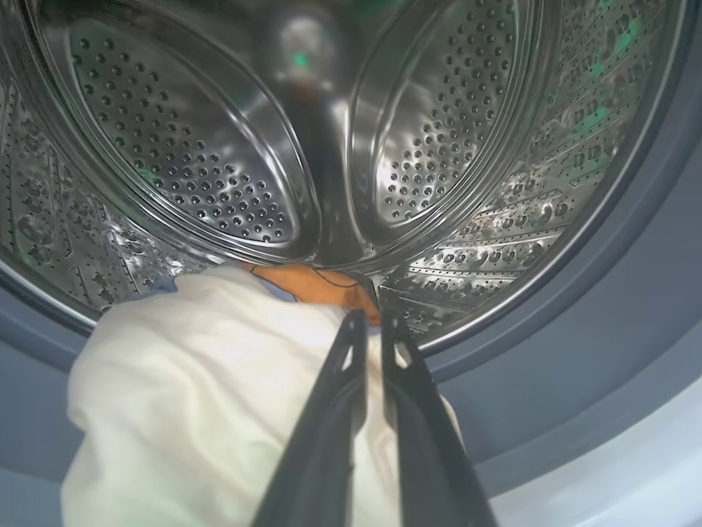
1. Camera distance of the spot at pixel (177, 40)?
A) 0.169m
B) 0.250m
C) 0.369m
C)
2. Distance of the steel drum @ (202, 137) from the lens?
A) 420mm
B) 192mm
A)
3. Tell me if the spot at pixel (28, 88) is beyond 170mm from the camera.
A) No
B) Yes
B)
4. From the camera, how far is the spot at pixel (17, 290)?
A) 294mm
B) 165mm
B)
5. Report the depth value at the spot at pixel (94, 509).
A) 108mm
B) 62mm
A)
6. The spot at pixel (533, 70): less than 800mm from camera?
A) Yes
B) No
A)
